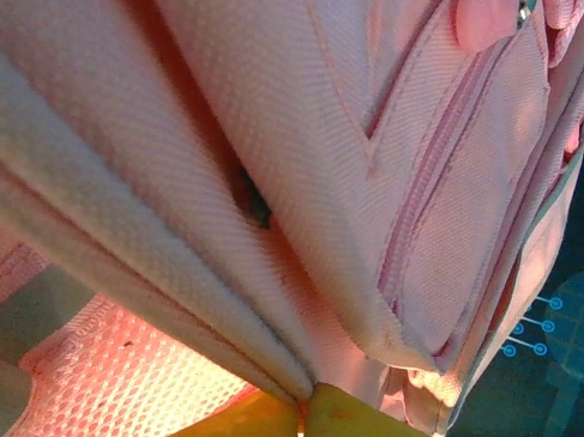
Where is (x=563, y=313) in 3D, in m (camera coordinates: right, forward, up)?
(0.412, 0.695, -0.144)

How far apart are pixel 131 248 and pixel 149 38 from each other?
0.094ft

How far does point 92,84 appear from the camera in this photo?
59 millimetres

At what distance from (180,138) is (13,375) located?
0.167ft

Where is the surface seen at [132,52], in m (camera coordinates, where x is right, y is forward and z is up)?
(-0.021, 0.062, 0.022)

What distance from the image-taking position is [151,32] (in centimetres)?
6.5

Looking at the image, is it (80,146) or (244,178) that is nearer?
(80,146)

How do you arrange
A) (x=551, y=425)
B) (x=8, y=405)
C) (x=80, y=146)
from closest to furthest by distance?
(x=80, y=146), (x=8, y=405), (x=551, y=425)

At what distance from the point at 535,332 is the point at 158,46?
778mm

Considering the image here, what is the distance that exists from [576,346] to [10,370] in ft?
2.551

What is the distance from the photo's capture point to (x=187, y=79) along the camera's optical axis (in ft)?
0.232

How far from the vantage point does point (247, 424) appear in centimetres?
7.2

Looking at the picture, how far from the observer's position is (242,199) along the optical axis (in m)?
0.084

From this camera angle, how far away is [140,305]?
0.068 meters

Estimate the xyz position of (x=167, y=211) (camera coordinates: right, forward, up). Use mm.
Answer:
(-18, 68, 1)

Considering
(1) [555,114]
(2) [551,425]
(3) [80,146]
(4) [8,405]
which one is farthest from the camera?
(2) [551,425]

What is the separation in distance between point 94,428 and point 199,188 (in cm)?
5.5

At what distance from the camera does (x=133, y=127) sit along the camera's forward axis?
6.3 centimetres

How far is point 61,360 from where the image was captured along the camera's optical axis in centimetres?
8.4

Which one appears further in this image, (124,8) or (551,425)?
(551,425)

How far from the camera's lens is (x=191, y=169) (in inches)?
2.80

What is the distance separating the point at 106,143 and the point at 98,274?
1.8cm

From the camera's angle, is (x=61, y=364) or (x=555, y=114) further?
(x=555, y=114)
